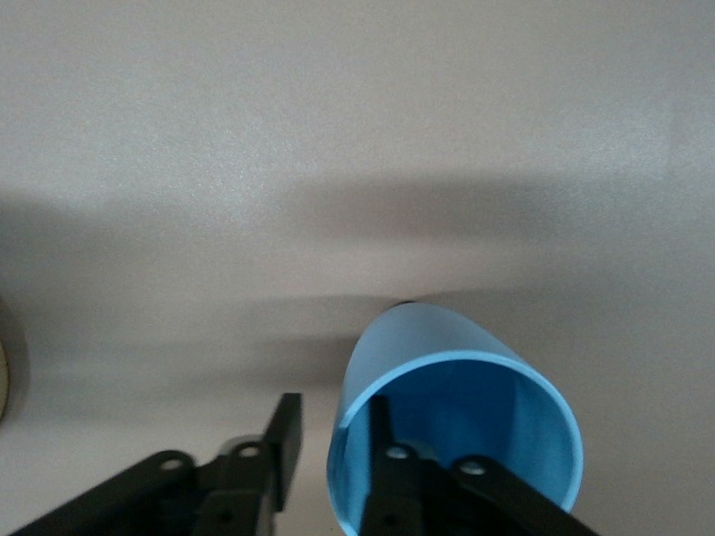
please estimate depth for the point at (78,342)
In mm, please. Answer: Looks like 231 mm.
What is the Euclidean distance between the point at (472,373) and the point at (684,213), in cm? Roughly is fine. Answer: Around 14 cm, point to point.
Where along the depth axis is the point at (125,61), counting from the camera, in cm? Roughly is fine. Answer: Looks like 20 cm.
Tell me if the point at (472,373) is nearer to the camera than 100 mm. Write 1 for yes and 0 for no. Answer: 0
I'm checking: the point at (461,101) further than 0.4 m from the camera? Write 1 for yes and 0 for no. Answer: 0
